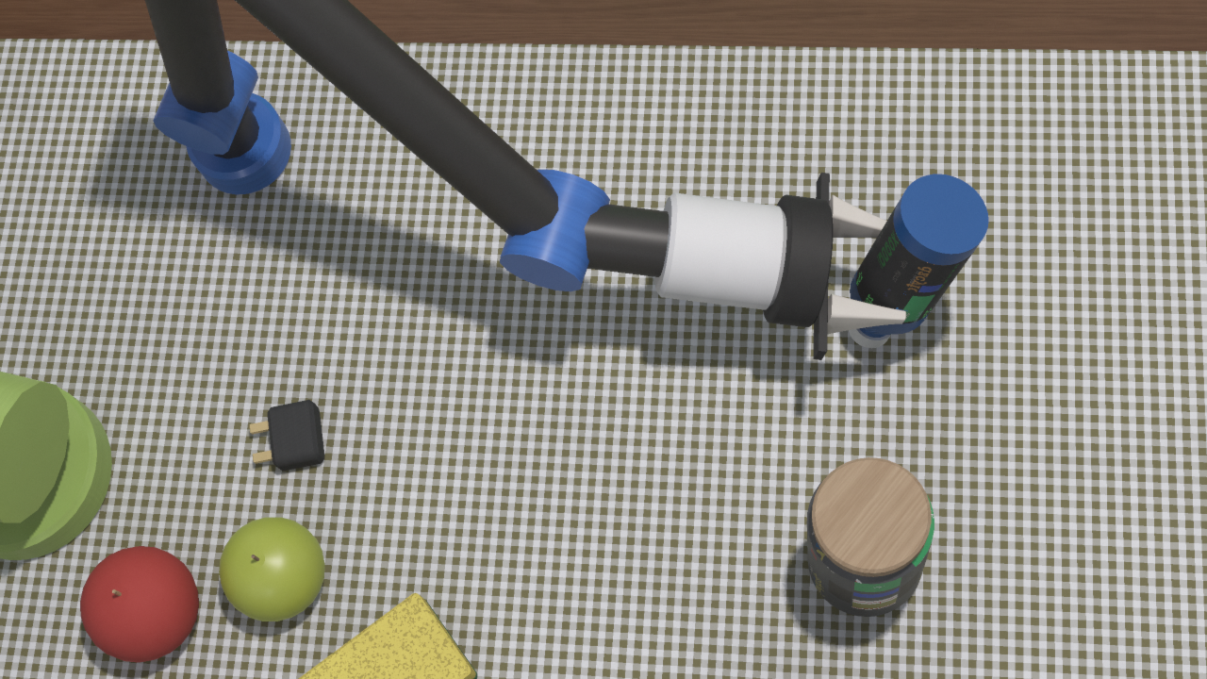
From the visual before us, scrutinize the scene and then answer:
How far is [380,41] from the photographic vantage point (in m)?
0.99

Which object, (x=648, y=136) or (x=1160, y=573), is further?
(x=648, y=136)

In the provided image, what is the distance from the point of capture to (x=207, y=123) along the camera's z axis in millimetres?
1188

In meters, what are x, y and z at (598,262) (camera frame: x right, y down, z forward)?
(-0.003, -0.049, 1.086)

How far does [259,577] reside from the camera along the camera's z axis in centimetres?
112.7

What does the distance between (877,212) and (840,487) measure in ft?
0.91

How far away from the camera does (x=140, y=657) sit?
3.742 feet

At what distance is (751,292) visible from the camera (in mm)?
1084

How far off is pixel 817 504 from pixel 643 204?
317mm

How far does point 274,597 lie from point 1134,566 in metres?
0.56

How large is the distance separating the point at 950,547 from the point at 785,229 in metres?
0.25

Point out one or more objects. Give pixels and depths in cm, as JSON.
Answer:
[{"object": "jar", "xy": [868, 536], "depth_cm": 101.1}, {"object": "bottle", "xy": [918, 253], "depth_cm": 103.9}]

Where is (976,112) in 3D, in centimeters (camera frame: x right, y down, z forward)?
(27.0, -16.4, 124.3)

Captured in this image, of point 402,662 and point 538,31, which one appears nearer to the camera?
point 402,662

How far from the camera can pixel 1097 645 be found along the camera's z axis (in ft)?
3.65

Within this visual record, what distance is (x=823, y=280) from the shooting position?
1071 millimetres

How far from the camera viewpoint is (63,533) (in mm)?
1198
